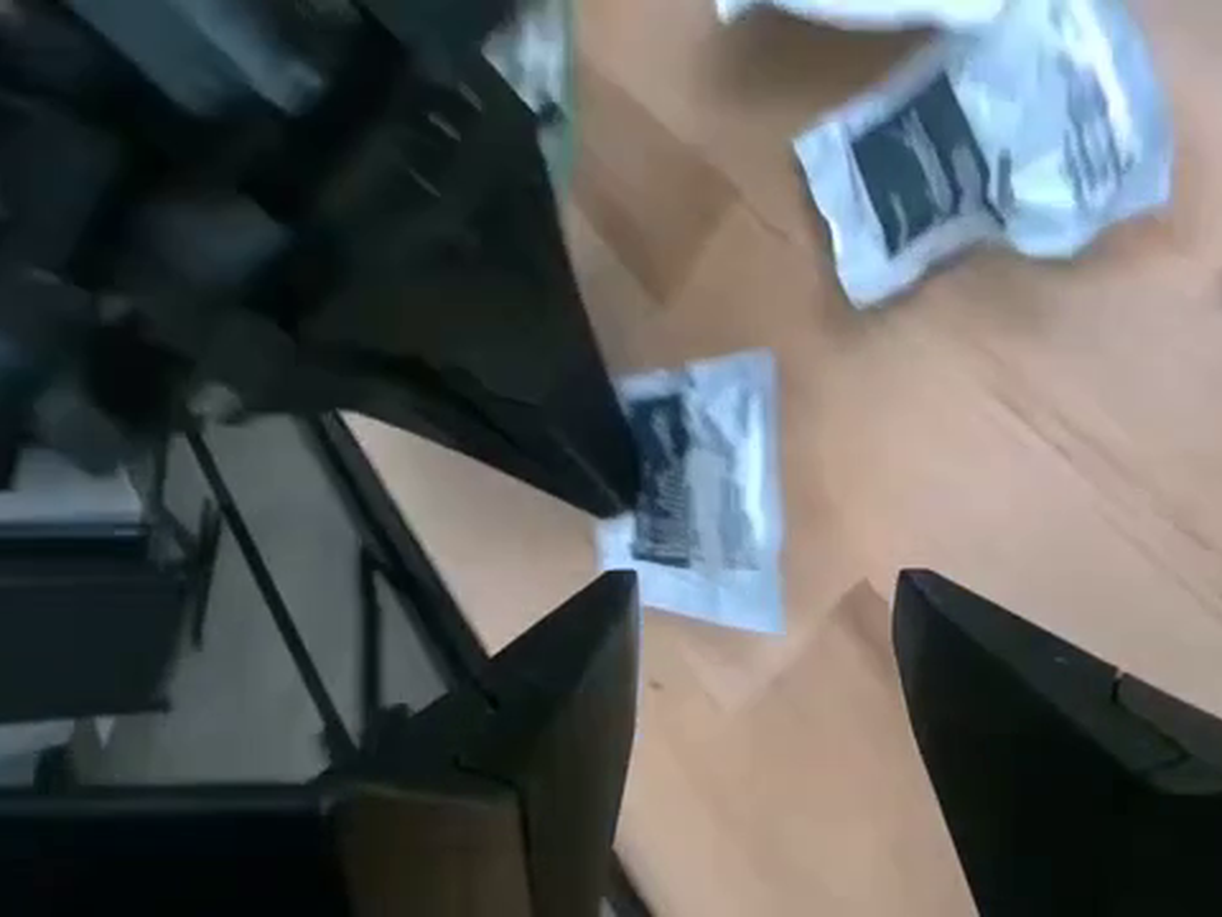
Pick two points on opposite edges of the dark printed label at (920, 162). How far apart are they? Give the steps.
Physical size ~ 1.9 cm
Opposite edges: (867, 184), (973, 142)
Size in the image = sqrt((973 - 867)**2 + (184 - 142)**2) = 114 px
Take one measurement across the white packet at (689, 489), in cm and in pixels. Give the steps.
Physical size ~ 5.1 cm
Opposite edges: (689, 368), (689, 615)
Size in the image = 615 - 368 = 247 px
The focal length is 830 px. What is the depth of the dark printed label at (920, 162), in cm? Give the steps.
Distance = focal length * physical size / size in the image = 830 * 1.9 / 114 = 13.8 cm
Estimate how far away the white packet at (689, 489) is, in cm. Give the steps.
Distance = focal length * physical size / size in the image = 830 * 5.1 / 247 = 17.1 cm
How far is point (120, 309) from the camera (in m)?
0.098
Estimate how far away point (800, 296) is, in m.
0.156
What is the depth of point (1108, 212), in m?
0.117
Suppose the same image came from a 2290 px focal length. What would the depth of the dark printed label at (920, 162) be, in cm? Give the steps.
Distance = focal length * physical size / size in the image = 2290 * 1.9 / 114 = 38.2 cm
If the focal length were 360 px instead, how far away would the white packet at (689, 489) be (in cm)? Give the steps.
Distance = focal length * physical size / size in the image = 360 * 5.1 / 247 = 7.4 cm
